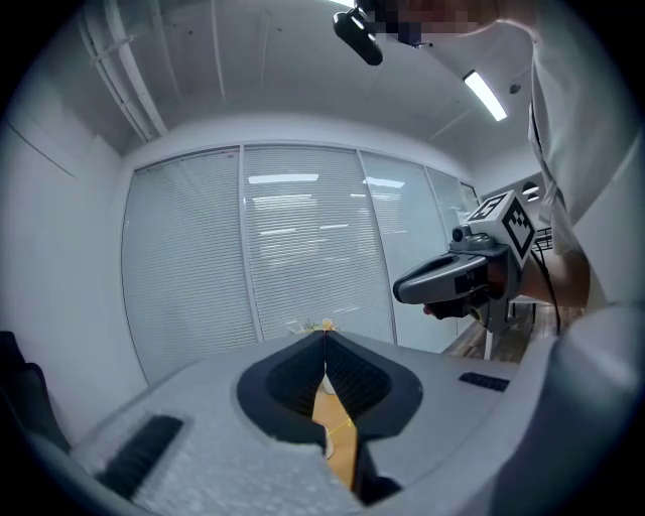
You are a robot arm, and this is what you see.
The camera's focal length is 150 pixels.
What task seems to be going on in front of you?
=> Someone seems to be using hand-held grippers to handle something at a table.
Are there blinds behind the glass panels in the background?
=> Yes, the glass panels have blinds behind them.
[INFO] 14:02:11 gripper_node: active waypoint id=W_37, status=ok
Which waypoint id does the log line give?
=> The log line gives the waypoint id W_37.
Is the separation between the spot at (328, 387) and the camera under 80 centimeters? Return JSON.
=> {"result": true}
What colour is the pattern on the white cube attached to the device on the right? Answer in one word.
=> Black
